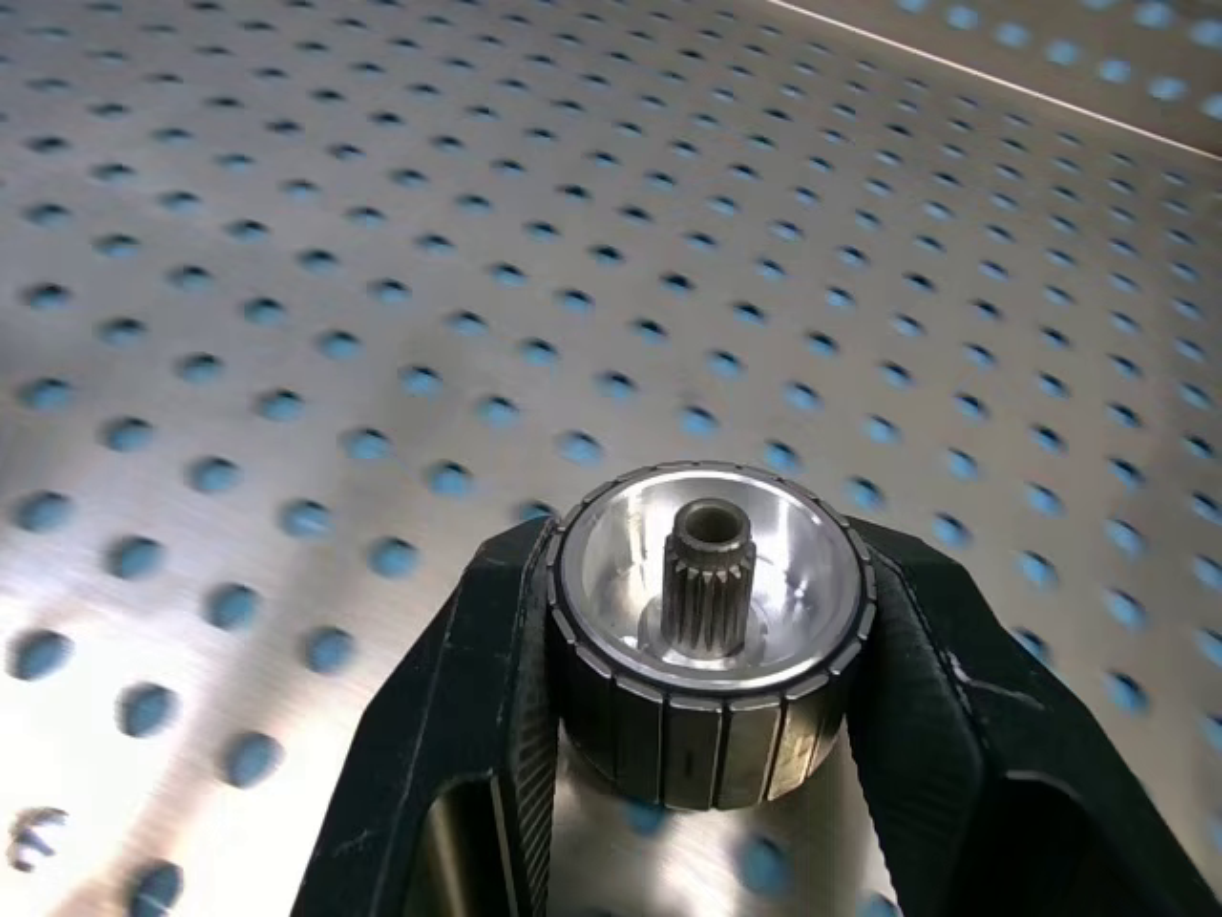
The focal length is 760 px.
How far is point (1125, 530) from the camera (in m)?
0.138
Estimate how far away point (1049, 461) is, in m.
0.145
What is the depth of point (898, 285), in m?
0.169
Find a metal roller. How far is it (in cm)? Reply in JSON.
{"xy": [715, 591], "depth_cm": 7.6}
